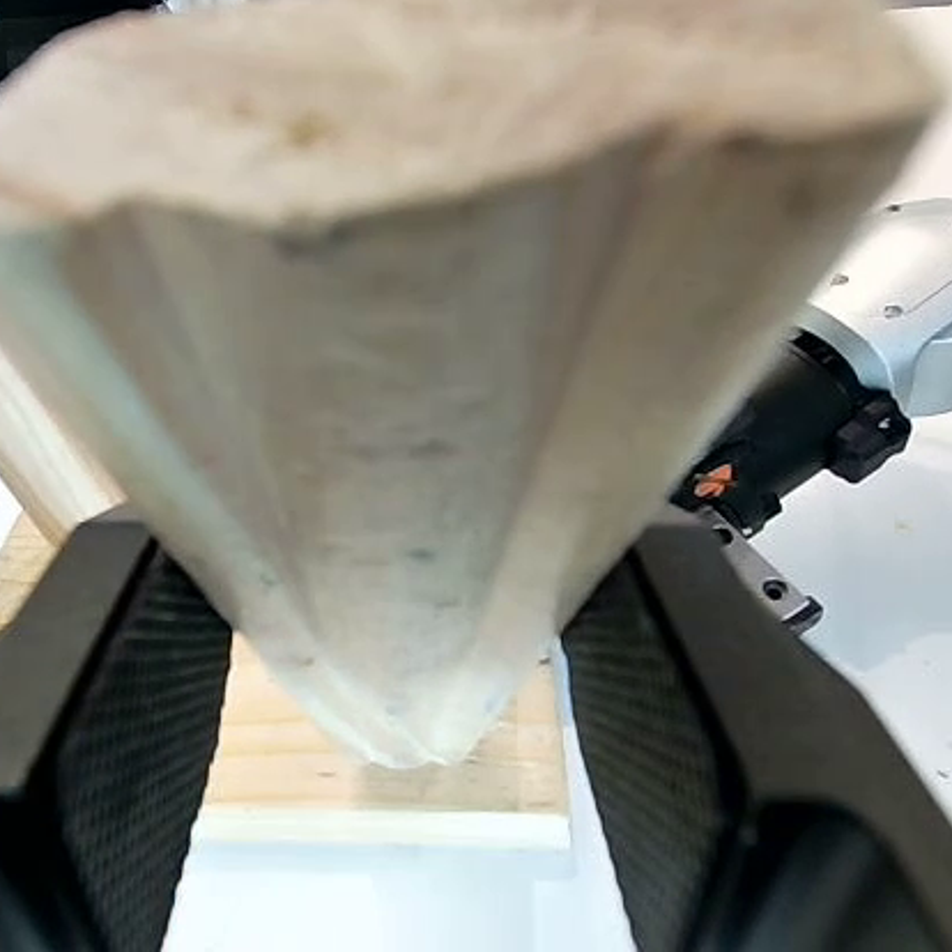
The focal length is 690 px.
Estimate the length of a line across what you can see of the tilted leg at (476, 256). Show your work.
Actual span ~ 5.0 cm
Edge pixels: (168, 16), (709, 437)
Span in pixels = sqrt((709 - 168)**2 + (437 - 16)**2) = 686 px
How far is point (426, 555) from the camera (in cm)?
6.5
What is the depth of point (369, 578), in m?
0.068
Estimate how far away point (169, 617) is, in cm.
7.0
